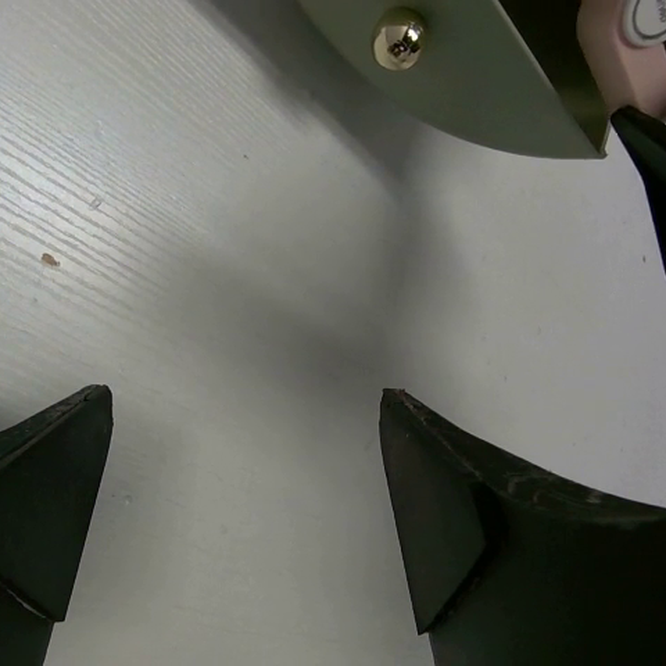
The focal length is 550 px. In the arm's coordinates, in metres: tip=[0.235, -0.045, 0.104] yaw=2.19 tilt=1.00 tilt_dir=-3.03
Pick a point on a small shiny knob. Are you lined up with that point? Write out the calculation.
Small shiny knob: at (398, 40)
Where the gripper would land if lowered vertically: (114, 367)
Gap right in the picture: about 0.091 m
Gap up in the picture: about 0.131 m
Picture right, in the arm's axes = (cos(yaw), sin(yaw)) = (cos(2.19), sin(2.19)) = (-0.580, 0.814)
Picture up, in the arm's axes = (-sin(yaw), cos(yaw)) = (-0.814, -0.580)
Move = gap right * picture right + gap up * picture up = 0.091 * (-0.580, 0.814) + 0.131 * (-0.814, -0.580) = (-0.159, -0.002) m
Goal = tip + move = (0.235, -0.045) + (-0.159, -0.002) = (0.076, -0.047) m
Distance to move = sqrt((-0.159)^2 + (-0.002)^2) = 0.159 m
Lined up (within 0.02 m)? 0.159 >= 0.02, so no
